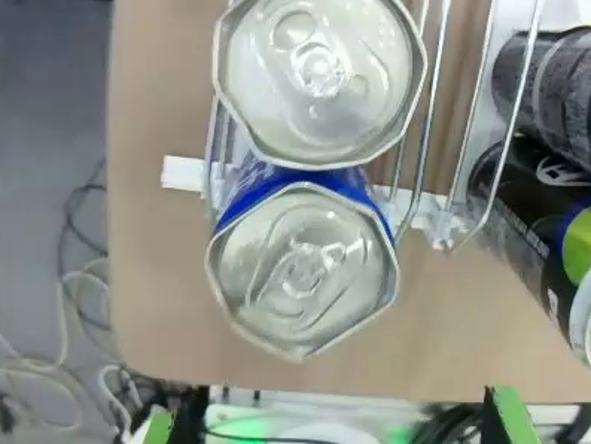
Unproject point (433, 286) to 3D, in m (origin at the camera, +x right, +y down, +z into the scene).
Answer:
(0.080, 0.037, 0.306)

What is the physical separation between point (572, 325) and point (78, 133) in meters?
1.23

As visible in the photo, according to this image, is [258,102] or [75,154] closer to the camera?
[258,102]

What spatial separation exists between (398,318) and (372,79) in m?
0.21

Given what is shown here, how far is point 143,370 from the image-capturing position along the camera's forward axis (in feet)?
1.08

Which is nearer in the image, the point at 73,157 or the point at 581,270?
the point at 581,270

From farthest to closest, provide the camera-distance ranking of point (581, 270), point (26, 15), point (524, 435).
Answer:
1. point (26, 15)
2. point (581, 270)
3. point (524, 435)

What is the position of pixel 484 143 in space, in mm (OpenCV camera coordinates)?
(99, -42, 271)

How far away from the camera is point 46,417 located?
1.46m

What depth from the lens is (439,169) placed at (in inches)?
11.05

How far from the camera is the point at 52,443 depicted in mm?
1494

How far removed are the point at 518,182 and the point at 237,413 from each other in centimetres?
37.5

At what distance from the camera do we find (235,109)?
13.0cm

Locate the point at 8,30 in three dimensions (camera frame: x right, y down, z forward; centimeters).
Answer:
(-68.8, -46.2, 111.7)

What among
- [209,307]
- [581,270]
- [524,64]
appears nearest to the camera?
[581,270]

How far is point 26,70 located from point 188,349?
3.602ft

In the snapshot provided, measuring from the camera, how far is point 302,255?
142 millimetres

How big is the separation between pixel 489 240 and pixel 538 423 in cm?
36.2

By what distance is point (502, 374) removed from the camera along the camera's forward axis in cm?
32.8

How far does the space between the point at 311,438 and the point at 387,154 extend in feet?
1.02

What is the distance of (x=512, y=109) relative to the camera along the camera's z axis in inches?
8.95

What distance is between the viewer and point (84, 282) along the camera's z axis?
4.297 feet

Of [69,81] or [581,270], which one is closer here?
[581,270]
